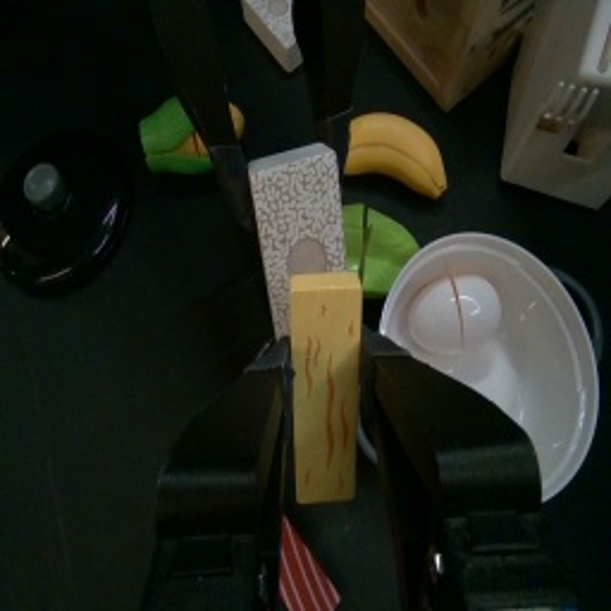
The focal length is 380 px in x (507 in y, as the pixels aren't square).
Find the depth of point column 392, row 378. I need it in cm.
Approximately 10.2 centimeters.
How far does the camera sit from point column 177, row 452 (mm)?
It's 76 millimeters away.
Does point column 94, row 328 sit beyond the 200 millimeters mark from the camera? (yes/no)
Yes
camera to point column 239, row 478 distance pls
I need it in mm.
Roughly 71 millimeters.
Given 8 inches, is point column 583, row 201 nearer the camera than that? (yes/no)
No
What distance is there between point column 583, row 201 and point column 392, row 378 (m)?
Roughly 0.255 meters in a straight line.
